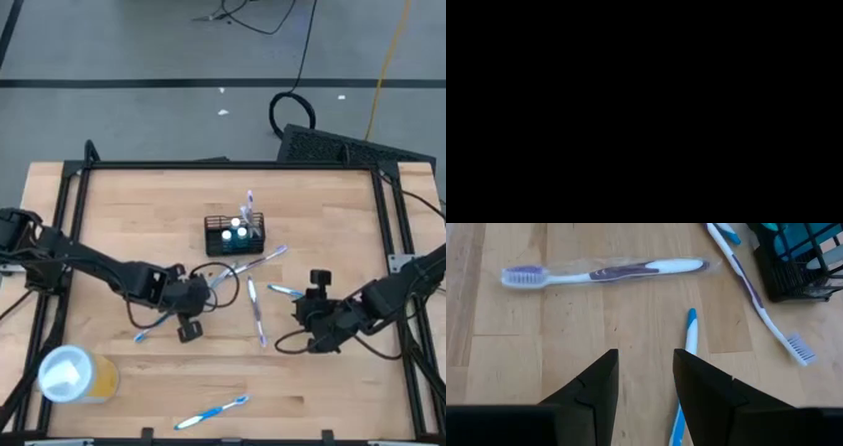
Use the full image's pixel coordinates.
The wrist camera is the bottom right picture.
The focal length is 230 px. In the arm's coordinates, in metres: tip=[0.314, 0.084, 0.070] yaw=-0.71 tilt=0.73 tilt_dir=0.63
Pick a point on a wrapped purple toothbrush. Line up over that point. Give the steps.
Wrapped purple toothbrush: pixel (608, 270)
Going straight down, the gripper lands at: (617, 375)
Offset right in the image ≈ -0.011 m
Offset up in the image ≈ 0.086 m
Image right, in the arm's axes = (cos(yaw), sin(yaw)) = (cos(-0.71), sin(-0.71)) = (0.758, -0.652)
Image up, in the arm's axes = (-sin(yaw), cos(yaw)) = (0.652, 0.758)
Move = offset right · image right + offset up · image up = -0.011 · (0.758, -0.652) + 0.086 · (0.652, 0.758) = (0.048, 0.072) m
Goal = tip + move = (0.314, 0.084) + (0.048, 0.072) = (0.362, 0.156) m
Length of the move = √(0.048² + 0.072²) = 0.087 m
Already lined up (within 0.02 m)? 0.087 ≥ 0.02, so no
